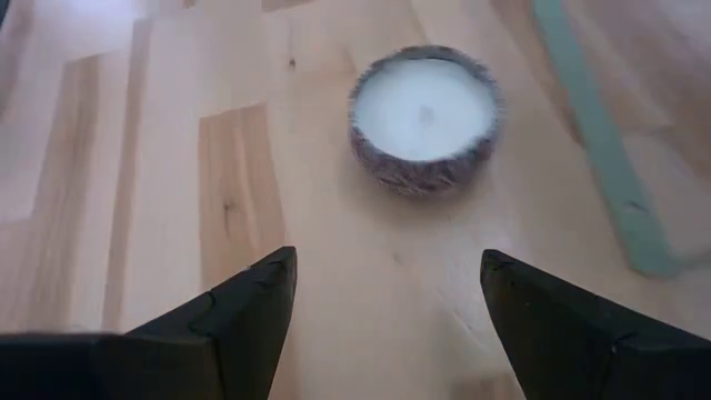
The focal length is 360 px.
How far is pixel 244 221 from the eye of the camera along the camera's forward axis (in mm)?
163

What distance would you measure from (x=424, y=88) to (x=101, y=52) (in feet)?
0.70

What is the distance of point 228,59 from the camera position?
210 millimetres

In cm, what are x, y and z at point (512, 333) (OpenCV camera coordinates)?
(3.8, 3.3, 8.7)

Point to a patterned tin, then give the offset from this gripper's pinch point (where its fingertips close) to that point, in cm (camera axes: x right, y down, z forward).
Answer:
(423,117), offset (1.5, -5.1, 3.0)

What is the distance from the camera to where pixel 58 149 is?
19.4 centimetres

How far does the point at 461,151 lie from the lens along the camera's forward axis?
0.13 m

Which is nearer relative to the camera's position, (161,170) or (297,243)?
(297,243)

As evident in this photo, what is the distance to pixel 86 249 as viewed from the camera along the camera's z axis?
166mm

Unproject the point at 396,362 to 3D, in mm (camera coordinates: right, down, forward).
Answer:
(14, 60, 132)

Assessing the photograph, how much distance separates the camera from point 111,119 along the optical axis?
20.0 cm

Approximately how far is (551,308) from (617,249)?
0.303 ft

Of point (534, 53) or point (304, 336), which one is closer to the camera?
point (304, 336)

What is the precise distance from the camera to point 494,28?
0.651 ft

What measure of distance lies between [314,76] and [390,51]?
44 mm

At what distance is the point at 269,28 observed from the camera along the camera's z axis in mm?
219

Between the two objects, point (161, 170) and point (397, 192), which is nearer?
point (397, 192)

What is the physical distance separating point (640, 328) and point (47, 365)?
0.08 metres
